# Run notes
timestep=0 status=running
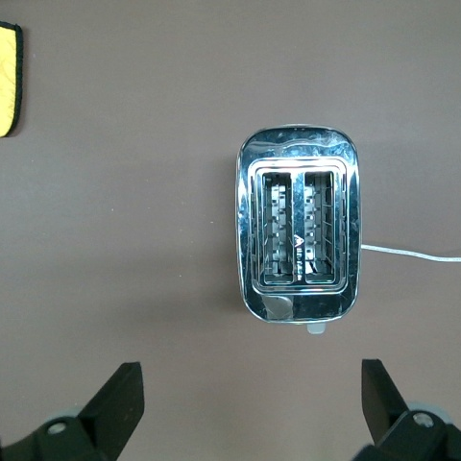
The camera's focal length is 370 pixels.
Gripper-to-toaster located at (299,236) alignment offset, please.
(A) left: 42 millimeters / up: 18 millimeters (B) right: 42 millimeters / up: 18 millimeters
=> (B)
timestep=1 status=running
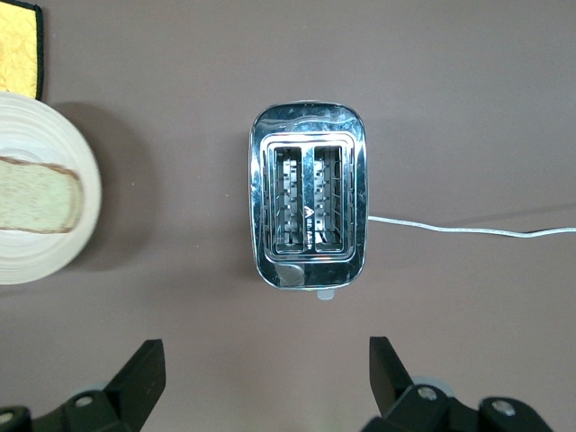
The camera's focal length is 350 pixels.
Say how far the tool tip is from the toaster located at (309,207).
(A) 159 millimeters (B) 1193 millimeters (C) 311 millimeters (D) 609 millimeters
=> (C)
